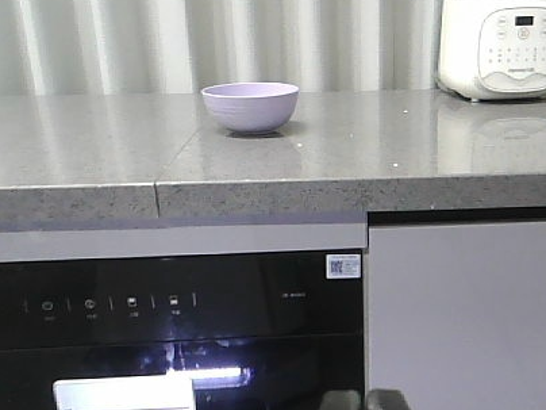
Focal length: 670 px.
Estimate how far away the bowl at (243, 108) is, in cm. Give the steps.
Physical size ≈ 11.5 cm
Edges: (207, 108), (293, 108)
Apparent size = 293 - 207 = 86 px
Distance = focal length · physical size / apparent size = 670 · 11.5 / 86 = 89.6 cm
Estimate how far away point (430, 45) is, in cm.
130.2
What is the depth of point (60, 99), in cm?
123.1
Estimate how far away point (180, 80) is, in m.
1.296
